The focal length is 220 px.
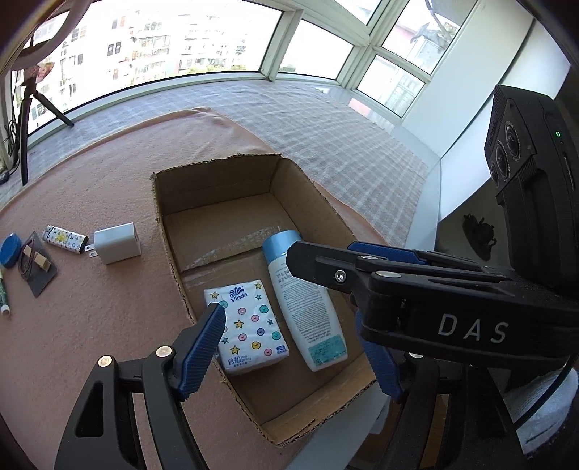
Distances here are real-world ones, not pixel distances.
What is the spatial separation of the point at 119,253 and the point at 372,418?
1.070ft

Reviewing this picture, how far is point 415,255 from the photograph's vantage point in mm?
131

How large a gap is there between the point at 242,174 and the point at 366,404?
309 mm

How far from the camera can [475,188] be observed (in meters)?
0.441

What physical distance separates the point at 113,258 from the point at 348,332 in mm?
265

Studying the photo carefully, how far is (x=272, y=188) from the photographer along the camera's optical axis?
30.3 cm

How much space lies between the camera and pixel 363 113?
84.7 cm

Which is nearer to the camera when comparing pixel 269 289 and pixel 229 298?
pixel 229 298

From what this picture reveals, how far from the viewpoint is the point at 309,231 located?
273 millimetres

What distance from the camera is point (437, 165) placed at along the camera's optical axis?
2.937 feet

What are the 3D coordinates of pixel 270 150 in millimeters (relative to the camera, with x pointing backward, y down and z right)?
(-373, -172, -36)

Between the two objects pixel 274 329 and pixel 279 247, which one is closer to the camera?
pixel 274 329

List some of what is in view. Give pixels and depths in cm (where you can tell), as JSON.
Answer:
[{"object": "tissue pack", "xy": [250, 325], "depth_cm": 17.0}, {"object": "lighter", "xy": [63, 239]}, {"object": "pink cloth", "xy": [91, 318]}, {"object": "white charger", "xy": [118, 242], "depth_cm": 16.7}]

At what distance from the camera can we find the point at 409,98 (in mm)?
1013

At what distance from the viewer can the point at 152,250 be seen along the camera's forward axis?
209 mm

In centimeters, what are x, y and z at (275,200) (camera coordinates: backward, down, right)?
(-30.1, -6.4, -2.1)

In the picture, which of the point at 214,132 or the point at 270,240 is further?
the point at 214,132

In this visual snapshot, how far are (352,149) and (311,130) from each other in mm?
116
